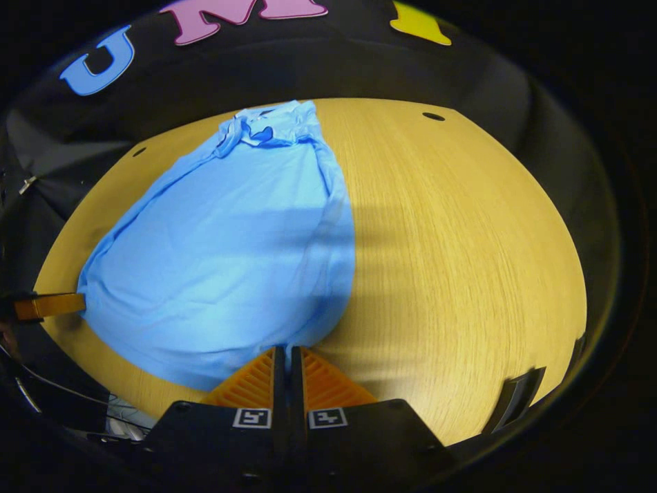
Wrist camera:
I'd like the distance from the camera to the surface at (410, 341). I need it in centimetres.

13.5 centimetres, roughly.

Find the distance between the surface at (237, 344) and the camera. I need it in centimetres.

It's 13.6 centimetres away.

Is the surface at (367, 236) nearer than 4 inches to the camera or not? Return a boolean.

false

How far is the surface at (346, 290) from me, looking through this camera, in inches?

It's roughly 6.3 inches from the lens.

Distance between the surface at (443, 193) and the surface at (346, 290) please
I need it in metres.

Somewhere around 0.168 metres.

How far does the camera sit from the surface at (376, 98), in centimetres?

Roughly 47.8 centimetres from the viewpoint.

